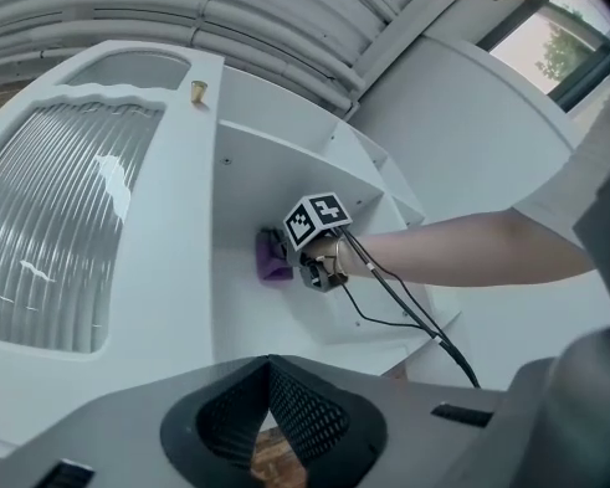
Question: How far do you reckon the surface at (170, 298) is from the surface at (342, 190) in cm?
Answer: 38.5

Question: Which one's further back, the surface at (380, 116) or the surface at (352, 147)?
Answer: surface at (380, 116)

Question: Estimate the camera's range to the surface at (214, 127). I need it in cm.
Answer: 17.4

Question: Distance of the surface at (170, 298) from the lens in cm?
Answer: 8.4

